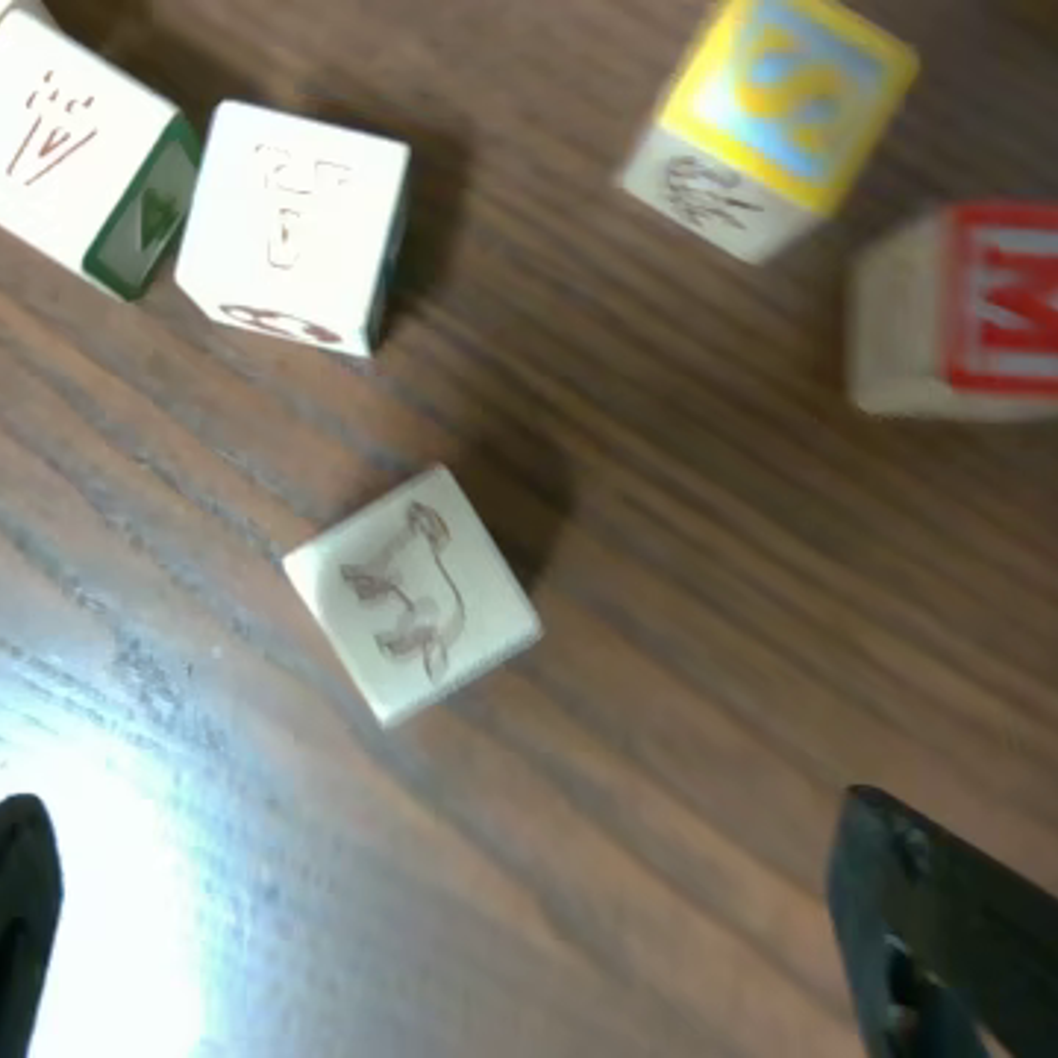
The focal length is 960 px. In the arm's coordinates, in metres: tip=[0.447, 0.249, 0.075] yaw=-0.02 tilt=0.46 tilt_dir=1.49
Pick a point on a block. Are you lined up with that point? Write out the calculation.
Block: pixel (407, 583)
Spot straight below the gripper: (414, 728)
Offset right in the image ≈ -0.002 m
Offset up in the image ≈ 0.027 m
Image right, in the arm's axes = (cos(yaw), sin(yaw)) = (cos(-0.02), sin(-0.02)) = (1.000, -0.020)
Image up, in the arm's axes = (-sin(yaw), cos(yaw)) = (0.020, 1.000)
Move = offset right × image right + offset up × image up = -0.002 × (1.000, -0.020) + 0.027 × (0.020, 1.000) = (-0.001, 0.027) m
Target = tip + move = (0.447, 0.249) + (-0.001, 0.027) = (0.446, 0.276) m
Distance to move = √((-0.001)² + 0.027²) = 0.027 m
Lined up (within 0.02 m)? 0.027 ≥ 0.02, so no
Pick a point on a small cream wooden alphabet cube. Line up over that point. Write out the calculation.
Small cream wooden alphabet cube: pixel (60, 148)
Spot straight below the gripper: (414, 728)
Offset right in the image ≈ -0.054 m
Offset up in the image ≈ 0.093 m
Image right, in the arm's axes = (cos(yaw), sin(yaw)) = (cos(-0.02), sin(-0.02)) = (1.000, -0.020)
Image up, in the arm's axes = (-sin(yaw), cos(yaw)) = (0.020, 1.000)
Move = offset right × image right + offset up × image up = -0.054 × (1.000, -0.020) + 0.093 × (0.020, 1.000) = (-0.052, 0.094) m
Target = tip + move = (0.447, 0.249) + (-0.052, 0.094) = (0.395, 0.343) m
Distance to move = √((-0.052)² + 0.094²) = 0.107 m
Lined up to begin with (within 0.02 m)? 0.107 ≥ 0.02, so no
